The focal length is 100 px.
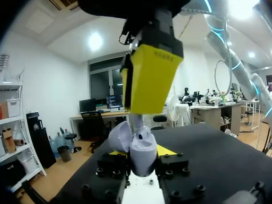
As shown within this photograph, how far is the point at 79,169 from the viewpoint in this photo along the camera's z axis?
258 mm

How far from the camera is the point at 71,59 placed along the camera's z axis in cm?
234.4

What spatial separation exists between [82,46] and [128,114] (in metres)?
2.054

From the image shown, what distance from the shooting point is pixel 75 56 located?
2.270 meters

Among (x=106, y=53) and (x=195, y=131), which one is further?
(x=106, y=53)

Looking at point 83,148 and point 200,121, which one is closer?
point 200,121

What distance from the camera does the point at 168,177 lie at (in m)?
0.056

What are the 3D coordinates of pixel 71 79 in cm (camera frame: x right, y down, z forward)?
(-186.0, -67.0, 236.6)

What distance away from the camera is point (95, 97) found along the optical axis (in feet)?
10.076

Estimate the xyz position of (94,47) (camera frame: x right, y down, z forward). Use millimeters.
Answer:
(-1102, -1443, 2191)

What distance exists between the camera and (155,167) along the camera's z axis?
0.267 ft

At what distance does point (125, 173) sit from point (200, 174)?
0.251 metres

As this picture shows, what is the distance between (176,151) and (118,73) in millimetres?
2924

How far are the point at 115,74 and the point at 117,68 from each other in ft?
0.695

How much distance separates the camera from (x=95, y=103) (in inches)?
95.08

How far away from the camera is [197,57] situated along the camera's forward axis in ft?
7.704

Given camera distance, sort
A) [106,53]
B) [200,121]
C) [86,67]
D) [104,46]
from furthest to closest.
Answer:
[86,67] → [106,53] → [104,46] → [200,121]
